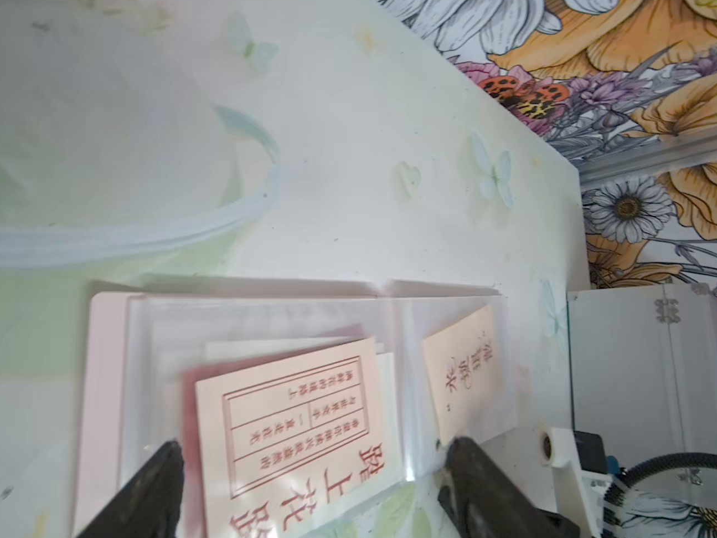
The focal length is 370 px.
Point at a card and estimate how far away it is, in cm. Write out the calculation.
Pixel: (298, 436)
Endpoints: (273, 362), (315, 527)
Size in pixels = √((315 − 273)² + (527 − 362)²) = 170 px
Real size ≈ 10.8 cm
Distance = focal length × real size ÷ size in pixels = 370 × 10.8 ÷ 170 = 23.5 cm
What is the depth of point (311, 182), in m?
0.301
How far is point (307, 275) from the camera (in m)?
0.284
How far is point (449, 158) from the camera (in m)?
0.437
